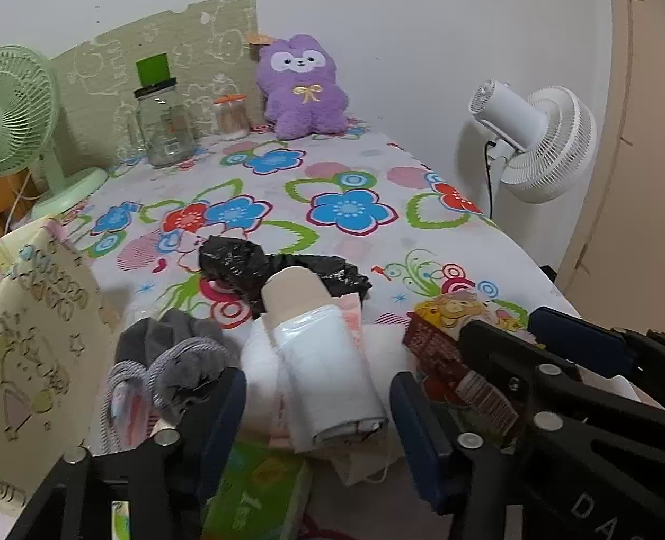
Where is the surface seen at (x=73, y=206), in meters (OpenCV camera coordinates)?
(-0.431, -0.116, 0.413)

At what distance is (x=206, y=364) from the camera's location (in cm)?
12.0

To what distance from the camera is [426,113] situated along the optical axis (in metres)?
0.67

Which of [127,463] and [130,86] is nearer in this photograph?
[127,463]

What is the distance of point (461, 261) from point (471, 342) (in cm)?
13.1

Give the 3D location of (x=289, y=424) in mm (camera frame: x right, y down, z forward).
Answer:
(-17, 60, 117)

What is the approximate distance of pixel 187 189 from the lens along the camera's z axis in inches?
14.72

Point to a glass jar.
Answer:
[163, 127]

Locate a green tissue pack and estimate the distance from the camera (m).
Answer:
[259, 514], 0.094 m

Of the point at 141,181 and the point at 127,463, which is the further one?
the point at 141,181

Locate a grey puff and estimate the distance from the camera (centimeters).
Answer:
(185, 356), 11.8 centimeters

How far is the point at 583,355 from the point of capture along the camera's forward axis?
0.352ft

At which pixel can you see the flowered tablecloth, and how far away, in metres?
[344, 174], 0.364 metres

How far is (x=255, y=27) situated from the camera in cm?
47.6

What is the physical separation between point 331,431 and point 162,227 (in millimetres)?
284

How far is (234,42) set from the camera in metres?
0.48

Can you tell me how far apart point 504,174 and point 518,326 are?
0.62 meters

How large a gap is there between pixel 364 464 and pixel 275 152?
0.43m

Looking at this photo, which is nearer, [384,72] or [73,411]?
[73,411]

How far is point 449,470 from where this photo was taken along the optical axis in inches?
2.54

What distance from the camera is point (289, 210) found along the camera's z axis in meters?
0.31

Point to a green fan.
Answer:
[5,106]

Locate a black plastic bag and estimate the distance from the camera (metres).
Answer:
[259,264], 0.188 metres
